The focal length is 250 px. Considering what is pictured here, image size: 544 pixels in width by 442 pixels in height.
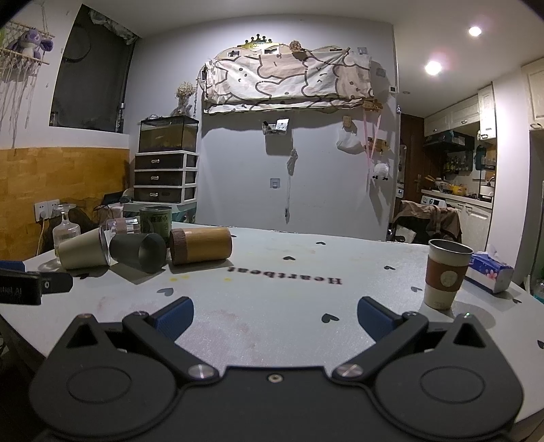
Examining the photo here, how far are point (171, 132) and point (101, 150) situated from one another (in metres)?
0.48

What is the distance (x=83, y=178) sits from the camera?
1063mm

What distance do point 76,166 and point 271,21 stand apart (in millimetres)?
1399

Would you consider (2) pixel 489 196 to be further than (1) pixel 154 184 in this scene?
Yes

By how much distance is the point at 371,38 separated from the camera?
106.5cm

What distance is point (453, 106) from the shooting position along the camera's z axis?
2032 mm

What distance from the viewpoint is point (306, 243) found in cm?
68.4

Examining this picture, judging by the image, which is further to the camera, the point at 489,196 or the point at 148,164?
the point at 489,196

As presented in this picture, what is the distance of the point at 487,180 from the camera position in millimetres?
1794

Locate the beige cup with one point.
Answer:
(83, 251)

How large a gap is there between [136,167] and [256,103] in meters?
0.75

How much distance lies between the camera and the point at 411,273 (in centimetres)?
49.4

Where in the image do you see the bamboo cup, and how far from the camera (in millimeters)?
(200, 250), 473 millimeters

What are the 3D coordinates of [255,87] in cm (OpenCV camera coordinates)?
(-12.0, -80.9, 121.3)

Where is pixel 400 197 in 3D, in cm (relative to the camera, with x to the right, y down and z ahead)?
(161.3, -50.9, 302.8)

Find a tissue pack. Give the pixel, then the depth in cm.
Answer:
(489, 275), 37.8 cm

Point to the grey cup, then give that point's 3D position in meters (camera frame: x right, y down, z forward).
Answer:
(137, 251), at (-0.237, 0.027, 0.383)

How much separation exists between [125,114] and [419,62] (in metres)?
2.24

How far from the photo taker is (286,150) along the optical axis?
4.293 feet

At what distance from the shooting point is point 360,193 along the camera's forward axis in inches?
51.06

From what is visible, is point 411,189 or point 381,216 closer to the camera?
point 381,216

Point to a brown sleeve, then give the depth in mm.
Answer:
[445, 273], 320 mm
